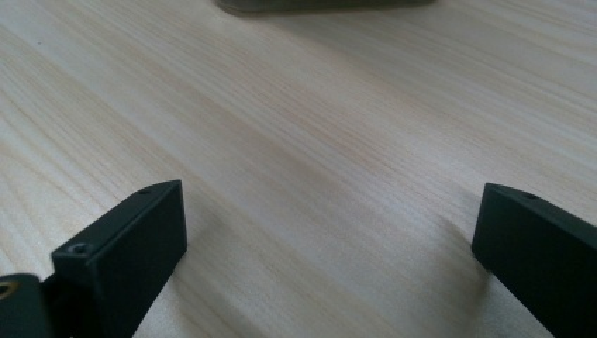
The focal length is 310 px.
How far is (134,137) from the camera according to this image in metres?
0.116

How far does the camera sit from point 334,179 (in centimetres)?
10.8

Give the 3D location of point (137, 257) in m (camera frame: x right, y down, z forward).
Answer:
(-0.033, 0.018, 0.062)

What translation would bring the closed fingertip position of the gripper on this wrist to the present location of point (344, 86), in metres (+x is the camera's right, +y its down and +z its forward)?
(0.011, -0.041, 0.016)

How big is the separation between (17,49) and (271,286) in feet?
0.512

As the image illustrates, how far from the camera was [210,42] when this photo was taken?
0.140 metres

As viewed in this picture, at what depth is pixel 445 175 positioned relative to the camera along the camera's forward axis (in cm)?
10.9

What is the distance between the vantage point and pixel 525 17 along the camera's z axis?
0.490 ft

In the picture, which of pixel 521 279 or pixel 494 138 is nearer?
pixel 521 279

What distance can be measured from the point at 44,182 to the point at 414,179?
5.17 inches

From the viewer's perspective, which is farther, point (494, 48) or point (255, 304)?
point (494, 48)

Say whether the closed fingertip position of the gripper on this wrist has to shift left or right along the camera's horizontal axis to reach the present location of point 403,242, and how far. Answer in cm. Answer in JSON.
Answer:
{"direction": "right", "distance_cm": 2.5}

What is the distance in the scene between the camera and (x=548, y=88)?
5.06 inches

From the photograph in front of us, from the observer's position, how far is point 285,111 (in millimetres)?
122

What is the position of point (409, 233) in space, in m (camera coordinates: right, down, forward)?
(0.036, 0.021, 0.099)

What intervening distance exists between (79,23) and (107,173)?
9.0 cm

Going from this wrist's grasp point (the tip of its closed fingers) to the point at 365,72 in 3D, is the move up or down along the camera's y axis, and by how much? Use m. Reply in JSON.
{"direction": "up", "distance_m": 0.048}

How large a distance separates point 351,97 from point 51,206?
11.6cm

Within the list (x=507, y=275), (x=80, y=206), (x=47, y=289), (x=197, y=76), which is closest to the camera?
(x=47, y=289)

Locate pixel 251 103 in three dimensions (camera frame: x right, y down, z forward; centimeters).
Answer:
(-1.9, -2.6, 12.4)

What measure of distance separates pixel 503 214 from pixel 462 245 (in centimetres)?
2.8

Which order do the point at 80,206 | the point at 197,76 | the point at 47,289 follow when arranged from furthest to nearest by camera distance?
the point at 197,76, the point at 80,206, the point at 47,289

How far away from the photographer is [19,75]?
131 millimetres

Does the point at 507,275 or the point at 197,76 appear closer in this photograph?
the point at 507,275

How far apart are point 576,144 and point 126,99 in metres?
0.178

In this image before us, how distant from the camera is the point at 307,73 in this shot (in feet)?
0.431

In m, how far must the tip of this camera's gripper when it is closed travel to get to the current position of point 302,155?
0.014
